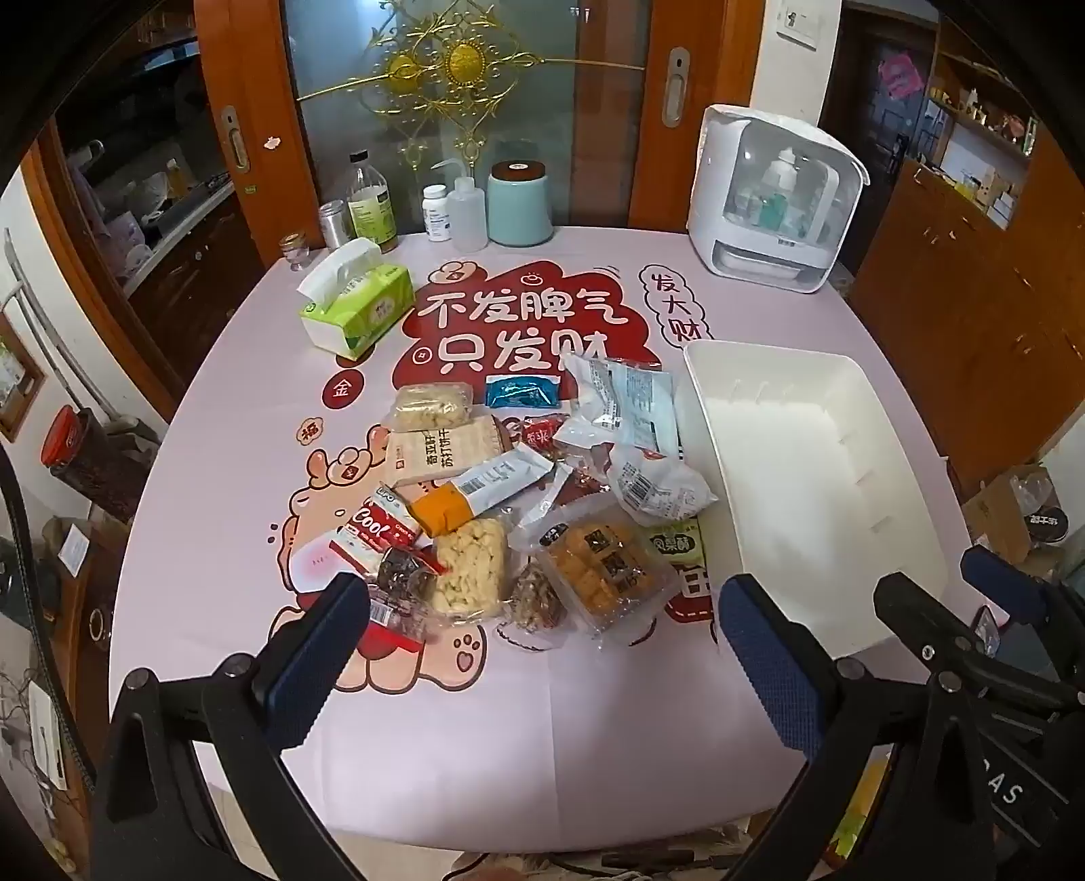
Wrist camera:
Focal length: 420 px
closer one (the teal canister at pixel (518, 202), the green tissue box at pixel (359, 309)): The green tissue box
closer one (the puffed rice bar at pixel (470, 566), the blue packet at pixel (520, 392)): The puffed rice bar
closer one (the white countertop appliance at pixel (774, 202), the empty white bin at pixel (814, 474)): The empty white bin
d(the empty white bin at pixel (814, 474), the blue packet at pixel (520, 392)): 34.6 centimeters
